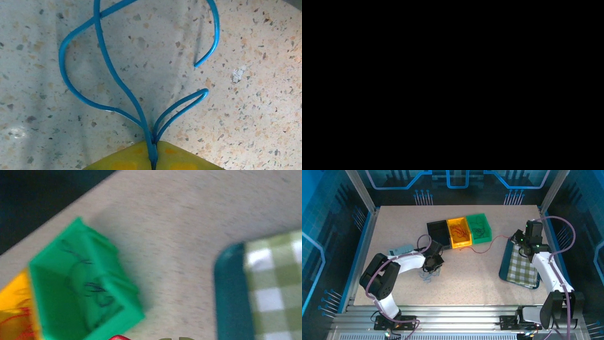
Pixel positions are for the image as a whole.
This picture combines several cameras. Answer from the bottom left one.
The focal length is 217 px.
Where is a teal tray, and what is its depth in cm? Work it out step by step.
Pixel: (227, 295)
Endpoints: (215, 309), (249, 305)
Span in pixels = √((249 − 215)² + (309 − 305)²) = 34 px
True span ≈ 4.0 cm
Distance from the camera = focal length × true span / span in pixels = 217 × 4.0 / 34 = 25.5 cm
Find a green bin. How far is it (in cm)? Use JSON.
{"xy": [78, 295], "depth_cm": 37.6}
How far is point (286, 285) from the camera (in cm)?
23.9
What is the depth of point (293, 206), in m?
0.27
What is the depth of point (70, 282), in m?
0.38
